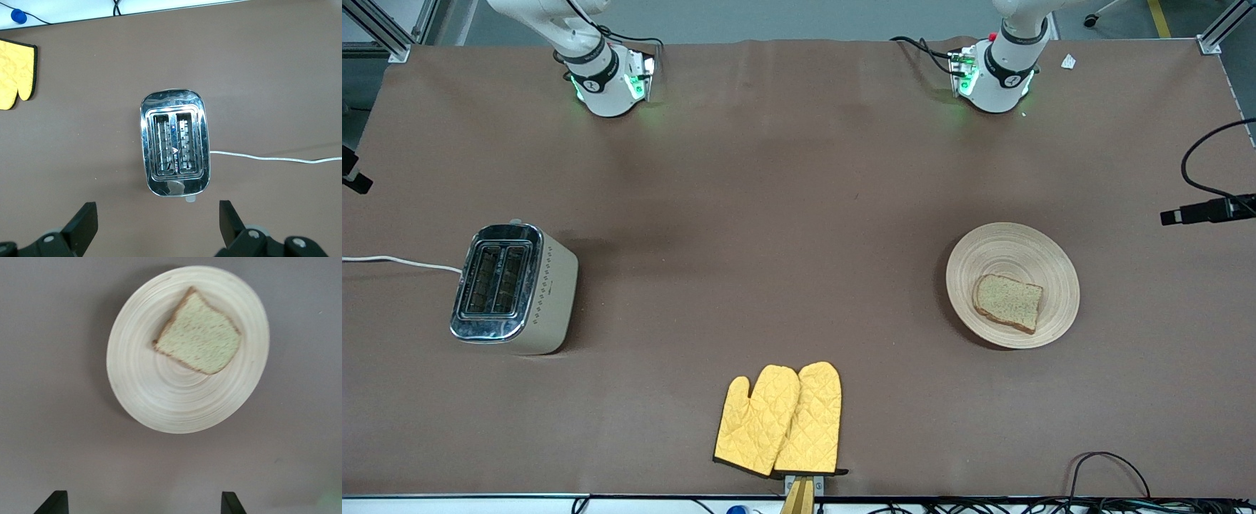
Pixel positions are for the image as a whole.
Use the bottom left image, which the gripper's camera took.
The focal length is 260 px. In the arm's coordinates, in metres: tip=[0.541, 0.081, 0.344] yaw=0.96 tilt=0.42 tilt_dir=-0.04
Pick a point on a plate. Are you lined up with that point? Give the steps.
Plate: pixel (145, 371)
Where the gripper would land: (111, 371)
Offset right in the image ≈ 0.064 m
Offset up in the image ≈ -0.015 m
Image right, in the arm's axes = (cos(yaw), sin(yaw)) = (cos(0.96), sin(0.96)) = (0.574, 0.819)
Image up, in the arm's axes = (-sin(yaw), cos(yaw)) = (-0.819, 0.574)
Move = offset right × image right + offset up × image up = 0.064 × (0.574, 0.819) + (-0.015) × (-0.819, 0.574) = (0.049, 0.044) m
Goal = tip + move = (0.541, 0.081) + (0.049, 0.044) = (0.590, 0.125) m
Length of the move = √(0.049² + 0.044²) = 0.066 m
Lined up (within 0.02 m)? 0.066 ≥ 0.02, so no
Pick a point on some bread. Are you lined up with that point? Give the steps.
Bread: pixel (198, 336)
Where the gripper would land: (111, 371)
Offset right in the image ≈ 0.157 m
Offset up in the image ≈ 0.048 m
Image right, in the arm's axes = (cos(yaw), sin(yaw)) = (cos(0.96), sin(0.96)) = (0.574, 0.819)
Image up, in the arm's axes = (-sin(yaw), cos(yaw)) = (-0.819, 0.574)
Move = offset right × image right + offset up × image up = 0.157 × (0.574, 0.819) + 0.048 × (-0.819, 0.574) = (0.051, 0.156) m
Goal = tip + move = (0.541, 0.081) + (0.051, 0.156) = (0.592, 0.237) m
Length of the move = √(0.051² + 0.156²) = 0.164 m
Lined up (within 0.02 m)? 0.164 ≥ 0.02, so no
